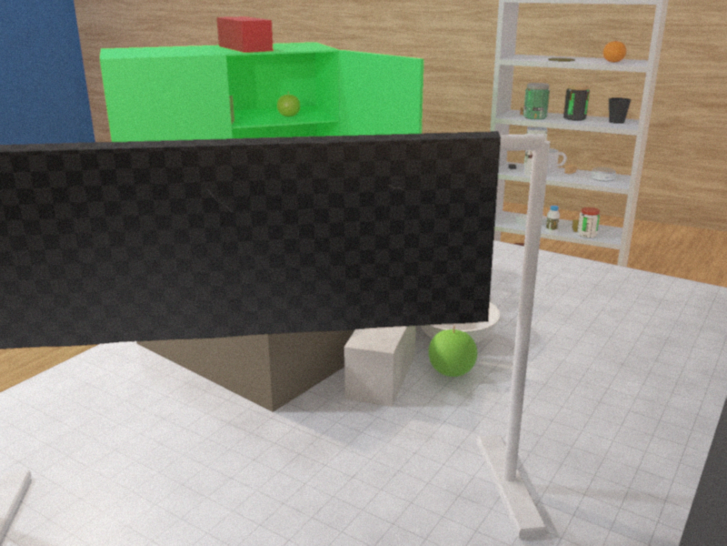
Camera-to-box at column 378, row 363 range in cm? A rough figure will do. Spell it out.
Ninety-one centimetres
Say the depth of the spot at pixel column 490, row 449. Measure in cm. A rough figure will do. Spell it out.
Eighty-three centimetres
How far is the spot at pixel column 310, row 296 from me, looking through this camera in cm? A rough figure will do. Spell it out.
Sixty-five centimetres
